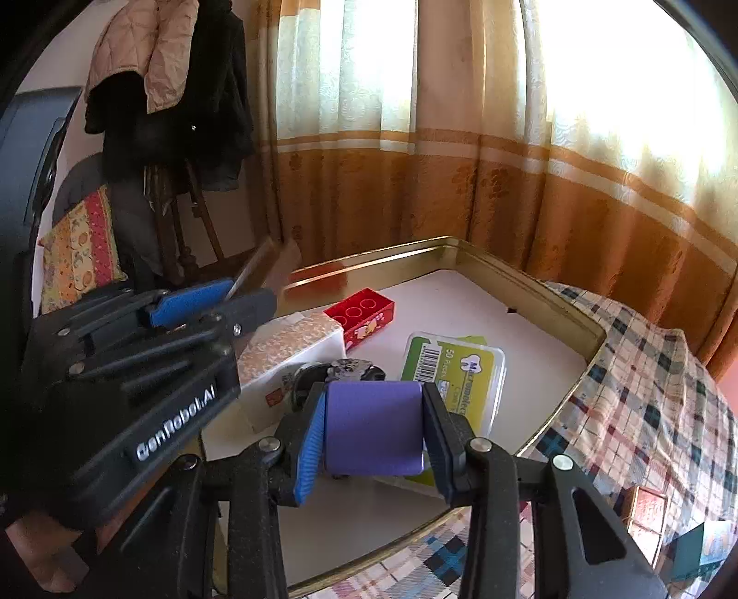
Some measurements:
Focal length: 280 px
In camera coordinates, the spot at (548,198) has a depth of 48 centimetres.
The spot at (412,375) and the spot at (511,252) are 60 centimetres apart.
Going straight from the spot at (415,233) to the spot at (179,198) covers 114 centimetres.
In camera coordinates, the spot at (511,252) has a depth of 61 centimetres.
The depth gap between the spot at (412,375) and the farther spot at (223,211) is 122 centimetres.
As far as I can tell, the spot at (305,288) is 23 centimetres from the camera.
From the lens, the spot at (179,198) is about 103 centimetres away.
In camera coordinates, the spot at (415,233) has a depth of 67 centimetres.
